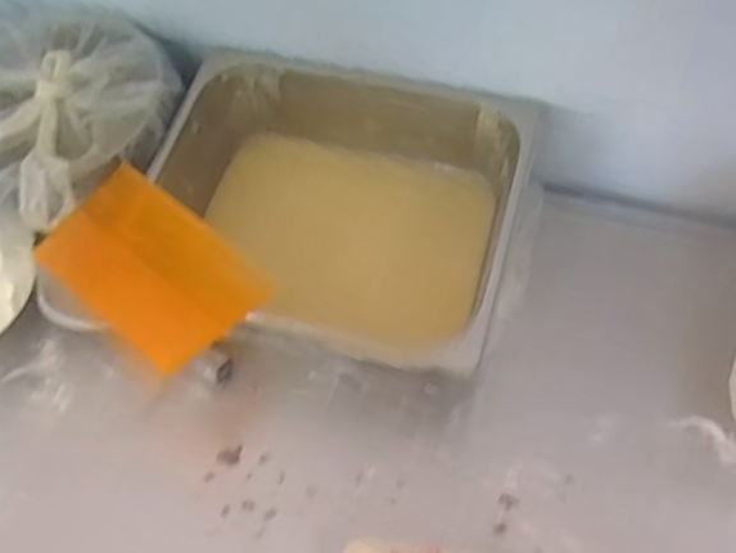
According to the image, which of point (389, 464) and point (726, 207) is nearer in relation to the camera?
point (389, 464)

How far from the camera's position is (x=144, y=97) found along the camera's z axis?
2.166ft

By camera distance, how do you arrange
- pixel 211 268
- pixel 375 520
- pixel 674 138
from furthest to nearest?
pixel 674 138 → pixel 211 268 → pixel 375 520

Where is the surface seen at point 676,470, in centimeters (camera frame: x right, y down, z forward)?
(25.1, 15.7, 60.8)

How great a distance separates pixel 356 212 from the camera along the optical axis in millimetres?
720

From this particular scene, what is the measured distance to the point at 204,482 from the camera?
2.069 ft

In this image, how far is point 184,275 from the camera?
2.201ft

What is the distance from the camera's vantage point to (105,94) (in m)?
0.66

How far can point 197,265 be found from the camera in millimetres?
672

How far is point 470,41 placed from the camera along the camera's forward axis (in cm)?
104.3

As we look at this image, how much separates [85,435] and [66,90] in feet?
1.01

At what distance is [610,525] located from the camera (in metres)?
0.59

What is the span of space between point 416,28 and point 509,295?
0.50 metres

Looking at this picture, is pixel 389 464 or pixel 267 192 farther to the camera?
pixel 267 192

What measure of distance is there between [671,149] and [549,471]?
0.69 meters

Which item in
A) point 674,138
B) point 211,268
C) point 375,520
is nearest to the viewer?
point 375,520

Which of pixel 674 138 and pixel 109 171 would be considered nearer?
pixel 109 171

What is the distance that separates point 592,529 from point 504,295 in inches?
8.07

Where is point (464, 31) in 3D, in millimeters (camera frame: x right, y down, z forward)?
(134, -341, 1040)

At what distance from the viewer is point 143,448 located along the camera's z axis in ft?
2.14

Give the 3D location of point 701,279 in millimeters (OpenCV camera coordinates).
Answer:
(324, 3, 726)

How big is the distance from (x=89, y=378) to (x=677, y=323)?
1.845 feet

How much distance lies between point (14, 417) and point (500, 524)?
0.44 metres
